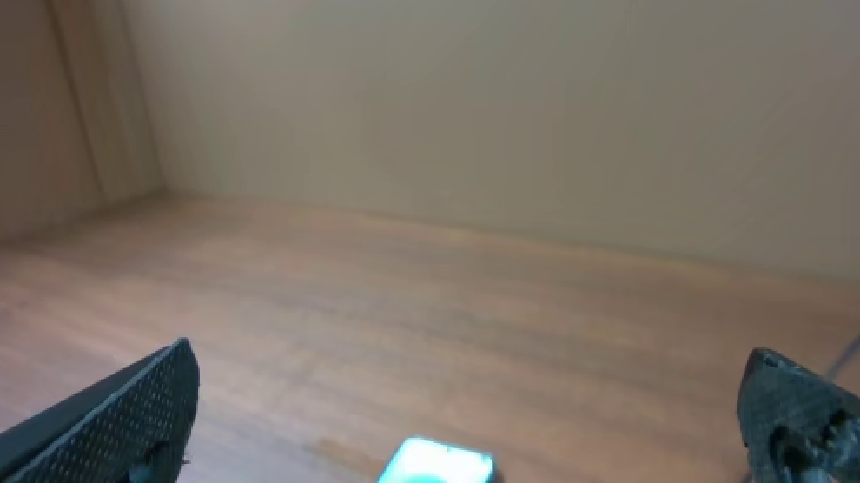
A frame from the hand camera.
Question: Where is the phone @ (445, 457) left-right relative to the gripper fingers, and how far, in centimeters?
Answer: Left 1.7 centimeters

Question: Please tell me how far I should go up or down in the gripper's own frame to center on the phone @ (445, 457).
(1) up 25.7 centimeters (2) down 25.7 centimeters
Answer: (2)

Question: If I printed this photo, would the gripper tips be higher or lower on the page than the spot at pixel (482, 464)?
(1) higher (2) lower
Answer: (1)

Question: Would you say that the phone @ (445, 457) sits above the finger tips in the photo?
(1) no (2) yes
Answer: (1)

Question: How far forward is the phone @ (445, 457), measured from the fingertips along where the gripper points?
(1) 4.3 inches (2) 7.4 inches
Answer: (2)

